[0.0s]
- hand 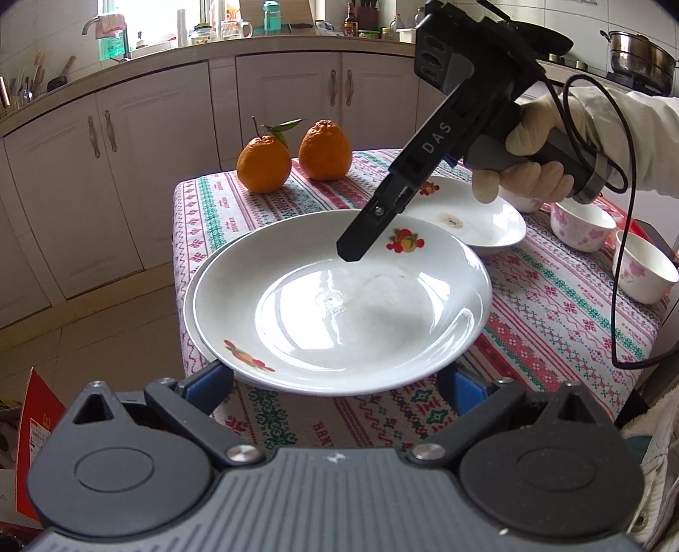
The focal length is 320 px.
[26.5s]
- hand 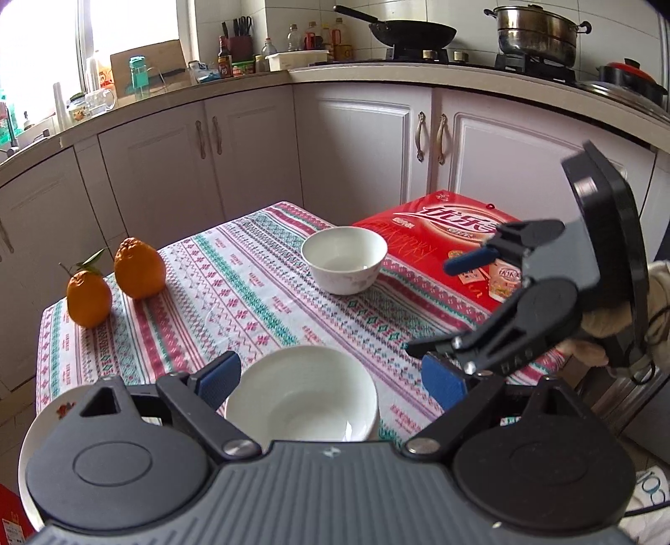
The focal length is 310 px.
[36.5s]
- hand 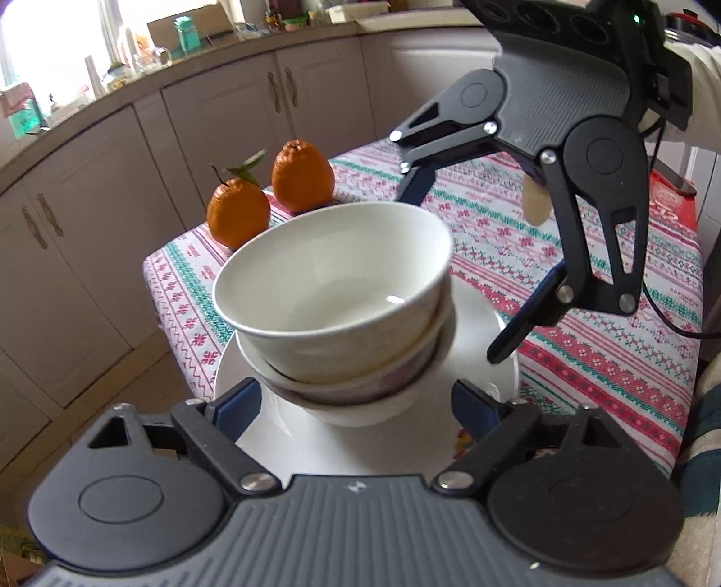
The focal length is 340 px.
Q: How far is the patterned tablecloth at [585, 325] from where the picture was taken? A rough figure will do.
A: About 23 cm.
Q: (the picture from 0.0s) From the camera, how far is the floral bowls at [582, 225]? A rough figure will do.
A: About 30 cm.
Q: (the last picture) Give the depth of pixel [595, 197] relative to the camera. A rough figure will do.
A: About 11 cm.
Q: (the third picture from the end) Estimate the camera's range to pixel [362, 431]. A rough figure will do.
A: About 17 cm.
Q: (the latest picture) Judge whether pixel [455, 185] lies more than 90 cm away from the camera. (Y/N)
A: N.
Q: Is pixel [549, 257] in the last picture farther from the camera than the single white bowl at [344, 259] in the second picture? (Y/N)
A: N.
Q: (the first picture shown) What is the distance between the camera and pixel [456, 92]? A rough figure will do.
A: About 14 cm.
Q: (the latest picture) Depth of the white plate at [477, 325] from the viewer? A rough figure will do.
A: About 21 cm.
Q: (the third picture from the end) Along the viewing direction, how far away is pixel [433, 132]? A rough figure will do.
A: About 15 cm.
